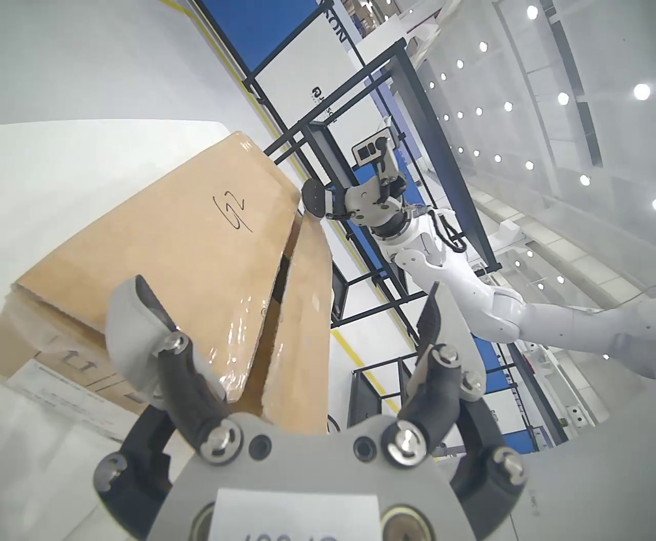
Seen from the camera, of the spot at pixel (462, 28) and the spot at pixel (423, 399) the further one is the spot at pixel (462, 28).
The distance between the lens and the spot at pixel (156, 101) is 1.35 metres.
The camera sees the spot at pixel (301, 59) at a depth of 2.39 metres.
